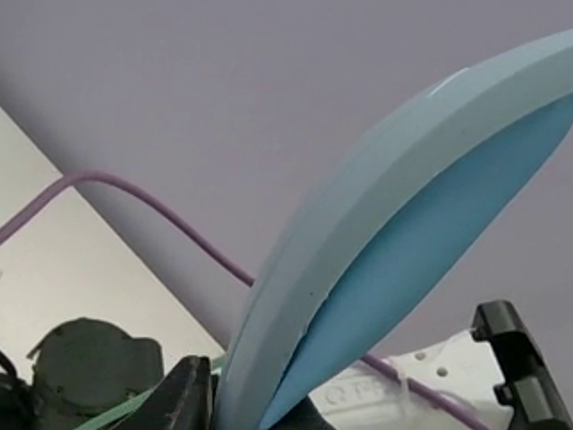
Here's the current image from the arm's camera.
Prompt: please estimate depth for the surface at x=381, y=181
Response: roughly 10.5 centimetres

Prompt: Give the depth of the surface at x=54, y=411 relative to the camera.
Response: roughly 34.6 centimetres

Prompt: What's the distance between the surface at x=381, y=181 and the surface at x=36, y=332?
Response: roughly 65.8 centimetres

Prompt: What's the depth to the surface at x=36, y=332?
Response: roughly 69.3 centimetres

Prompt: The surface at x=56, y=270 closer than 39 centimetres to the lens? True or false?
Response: false

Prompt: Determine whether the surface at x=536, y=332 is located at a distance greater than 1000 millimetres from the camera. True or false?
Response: false

